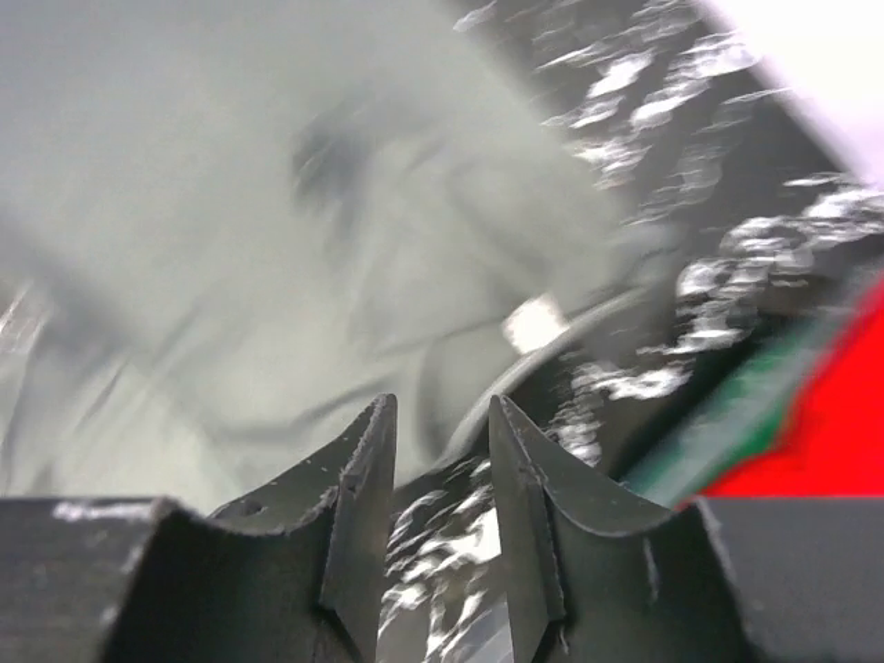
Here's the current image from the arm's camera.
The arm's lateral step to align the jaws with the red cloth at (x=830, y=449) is 7.8 in to the right.
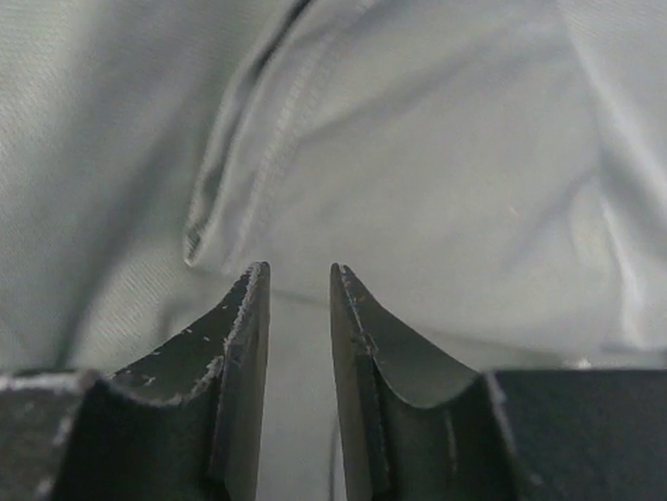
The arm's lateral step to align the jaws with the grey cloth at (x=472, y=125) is 2.4 in to the right.
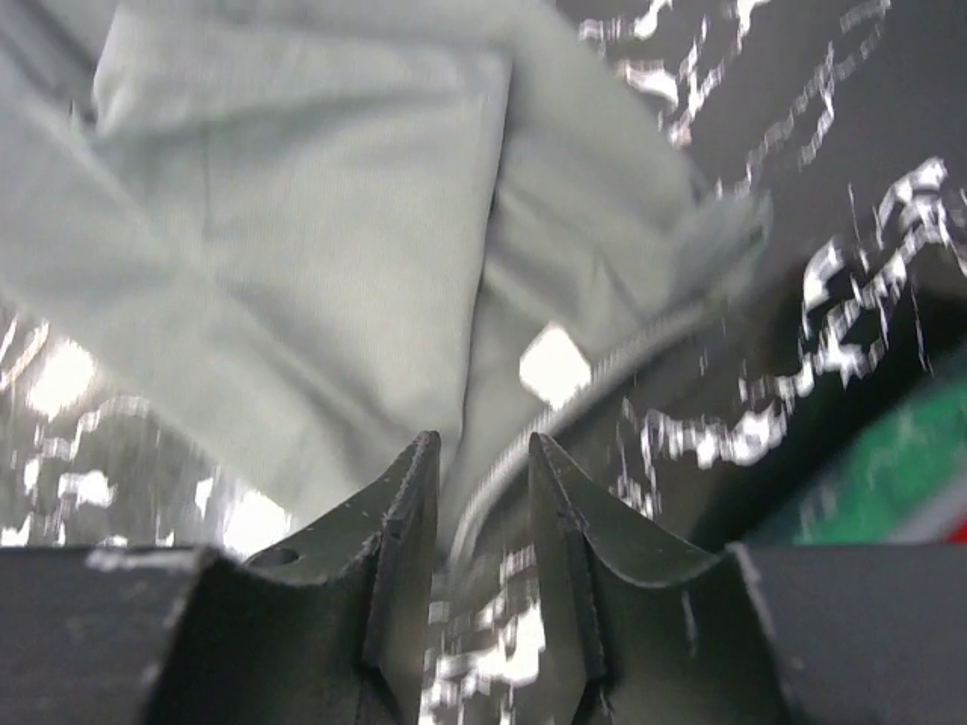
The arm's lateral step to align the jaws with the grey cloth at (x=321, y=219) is 2.6 in to the left.
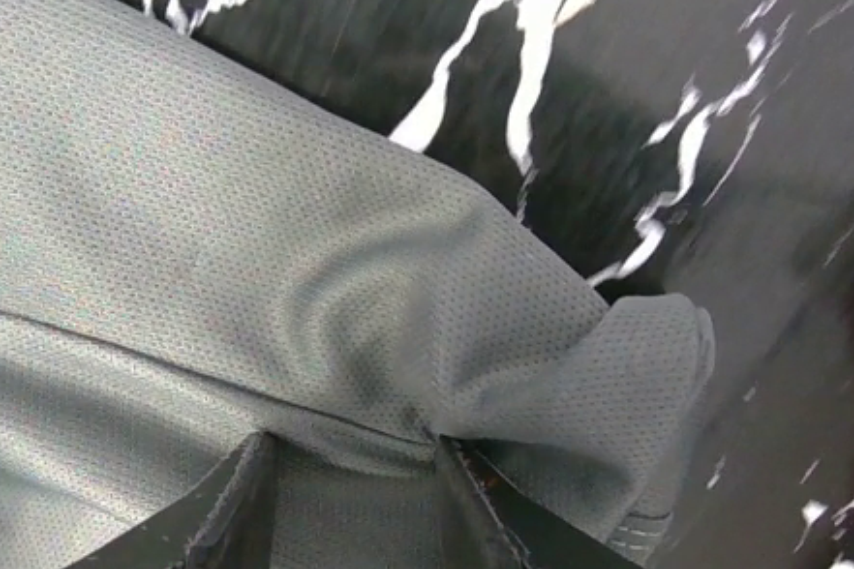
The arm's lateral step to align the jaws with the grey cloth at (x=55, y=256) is 2.2 in to the left.
